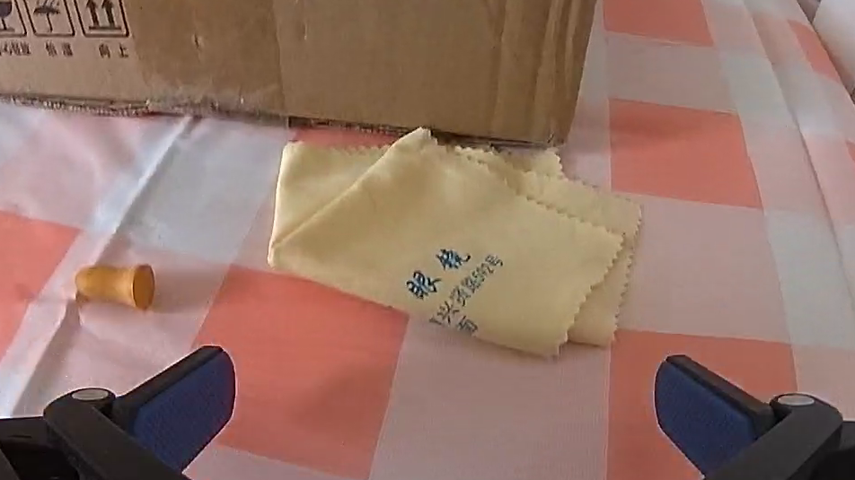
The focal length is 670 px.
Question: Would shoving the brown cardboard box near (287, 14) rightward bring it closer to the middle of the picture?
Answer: yes

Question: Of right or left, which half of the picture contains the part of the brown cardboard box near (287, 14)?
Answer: left

